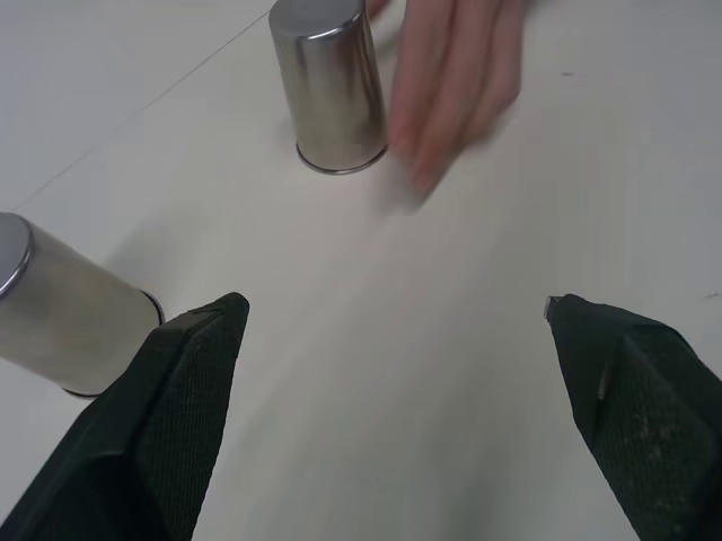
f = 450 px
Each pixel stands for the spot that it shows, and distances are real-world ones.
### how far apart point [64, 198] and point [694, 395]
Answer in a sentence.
I'd say 334 millimetres.

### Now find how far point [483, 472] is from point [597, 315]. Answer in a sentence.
It comes to 103 millimetres.

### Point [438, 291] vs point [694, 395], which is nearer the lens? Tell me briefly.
Point [694, 395].

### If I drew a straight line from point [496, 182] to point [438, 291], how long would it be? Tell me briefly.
Looks like 72 millimetres.

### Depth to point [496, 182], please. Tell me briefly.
Close to 237 millimetres.

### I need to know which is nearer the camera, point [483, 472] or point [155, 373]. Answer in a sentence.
The nearer one is point [155, 373].

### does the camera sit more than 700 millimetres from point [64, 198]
No

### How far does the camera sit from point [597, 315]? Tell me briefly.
About 82 millimetres from the camera.

